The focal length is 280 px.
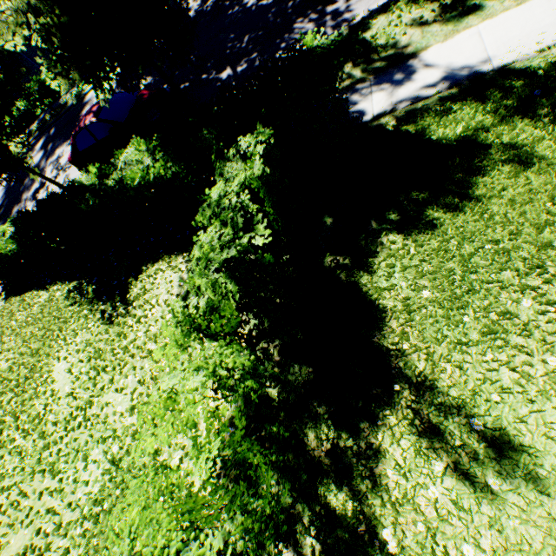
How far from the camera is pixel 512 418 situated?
2523mm

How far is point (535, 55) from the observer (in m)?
4.02

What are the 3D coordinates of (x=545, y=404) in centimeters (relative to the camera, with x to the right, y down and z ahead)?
(231, 109, 240)

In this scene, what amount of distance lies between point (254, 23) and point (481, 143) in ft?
29.8

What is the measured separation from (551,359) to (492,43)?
196 inches

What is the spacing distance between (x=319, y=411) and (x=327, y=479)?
2.22 ft

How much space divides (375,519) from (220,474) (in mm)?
1547

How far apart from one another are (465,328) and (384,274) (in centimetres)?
114

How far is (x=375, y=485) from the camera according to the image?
276 centimetres

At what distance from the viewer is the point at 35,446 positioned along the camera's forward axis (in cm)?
593

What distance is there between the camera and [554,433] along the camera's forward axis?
2355 millimetres

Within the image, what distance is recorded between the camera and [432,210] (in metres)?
3.74

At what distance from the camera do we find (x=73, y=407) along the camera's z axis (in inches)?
231

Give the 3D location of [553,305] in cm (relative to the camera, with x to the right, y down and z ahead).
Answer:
(271, 27, 273)

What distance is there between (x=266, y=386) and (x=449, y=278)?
2.50m

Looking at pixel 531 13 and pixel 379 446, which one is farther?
pixel 531 13

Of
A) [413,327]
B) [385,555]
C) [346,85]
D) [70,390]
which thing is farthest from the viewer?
[70,390]

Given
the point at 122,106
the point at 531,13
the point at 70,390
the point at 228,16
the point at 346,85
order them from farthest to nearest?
the point at 228,16
the point at 122,106
the point at 70,390
the point at 346,85
the point at 531,13

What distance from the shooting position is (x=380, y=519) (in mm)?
2662

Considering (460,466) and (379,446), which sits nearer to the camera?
(460,466)

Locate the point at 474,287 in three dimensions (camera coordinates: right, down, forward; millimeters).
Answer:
(2238, 114, 3162)

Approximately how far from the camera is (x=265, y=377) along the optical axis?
132 inches

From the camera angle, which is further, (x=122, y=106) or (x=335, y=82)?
(x=122, y=106)
